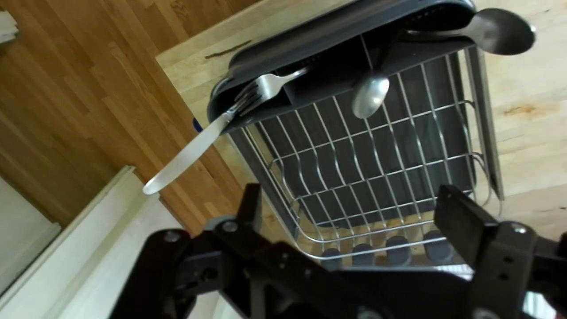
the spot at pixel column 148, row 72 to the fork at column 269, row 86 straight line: 1.452 m
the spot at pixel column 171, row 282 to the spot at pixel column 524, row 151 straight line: 0.604 m
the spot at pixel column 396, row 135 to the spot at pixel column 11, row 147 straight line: 2.412 m
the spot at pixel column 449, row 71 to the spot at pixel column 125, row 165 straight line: 1.941 m
